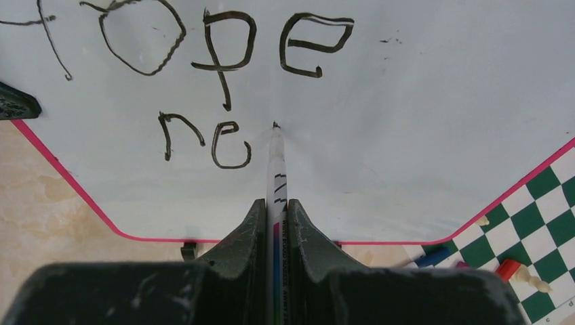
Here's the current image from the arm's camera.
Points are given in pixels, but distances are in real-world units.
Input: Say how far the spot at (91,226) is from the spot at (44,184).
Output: That's roughly 2.5 in.
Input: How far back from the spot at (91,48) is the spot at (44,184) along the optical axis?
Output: 6.8 in farther.
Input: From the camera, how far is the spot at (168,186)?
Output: Somewhere near 8.9 in.
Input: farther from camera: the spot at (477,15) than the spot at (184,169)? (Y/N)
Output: N
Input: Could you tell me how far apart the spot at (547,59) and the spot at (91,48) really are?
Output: About 8.6 in.
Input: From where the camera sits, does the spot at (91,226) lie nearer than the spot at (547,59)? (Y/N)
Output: N
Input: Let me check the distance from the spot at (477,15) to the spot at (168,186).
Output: Close to 8.5 in.
